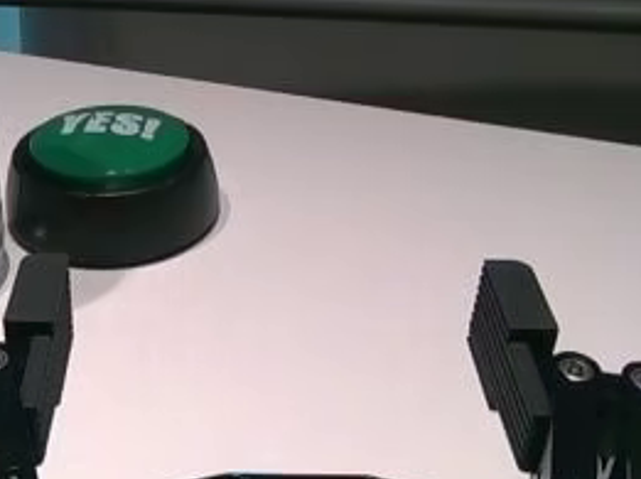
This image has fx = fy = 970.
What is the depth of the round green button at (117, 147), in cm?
37.7
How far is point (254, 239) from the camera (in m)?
0.381
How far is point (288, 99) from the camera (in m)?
0.502
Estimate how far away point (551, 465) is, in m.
0.133
